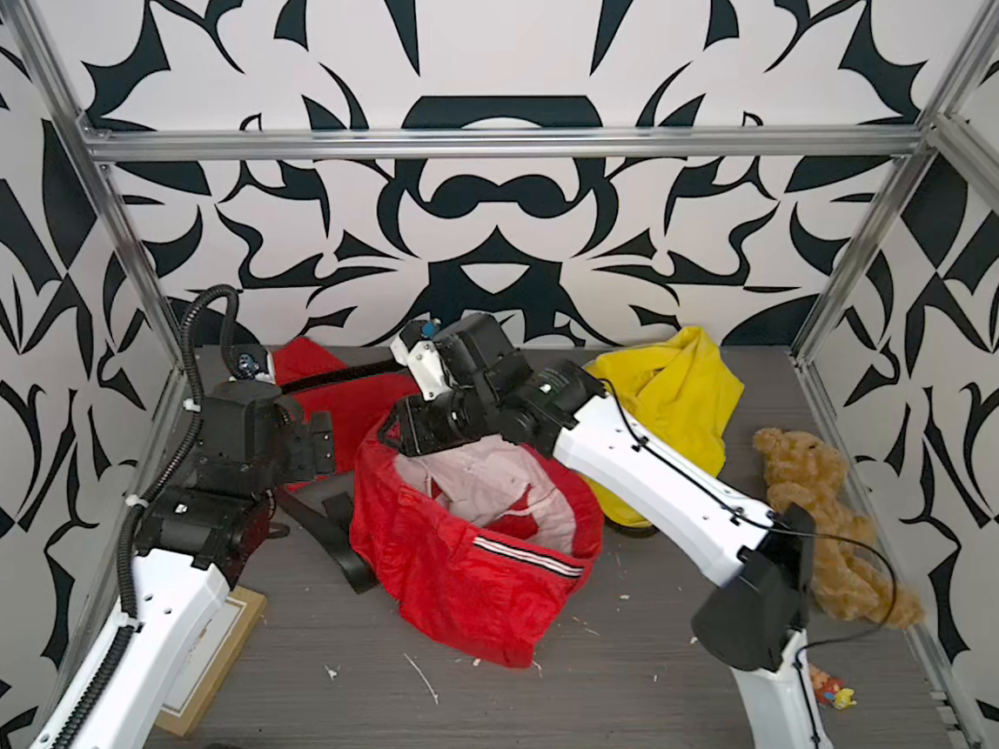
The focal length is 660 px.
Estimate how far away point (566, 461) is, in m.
0.582
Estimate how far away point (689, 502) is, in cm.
53.5
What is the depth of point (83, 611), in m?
0.960
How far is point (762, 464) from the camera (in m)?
1.033
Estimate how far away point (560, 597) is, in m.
0.741
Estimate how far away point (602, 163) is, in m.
0.992
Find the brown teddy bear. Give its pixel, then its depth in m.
(801, 470), 0.973 m
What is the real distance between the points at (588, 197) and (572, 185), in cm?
3.5
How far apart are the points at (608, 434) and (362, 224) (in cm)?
67.0
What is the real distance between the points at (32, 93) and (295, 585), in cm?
74.0
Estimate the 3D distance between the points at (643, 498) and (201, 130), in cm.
80.6
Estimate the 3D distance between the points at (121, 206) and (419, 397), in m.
0.650
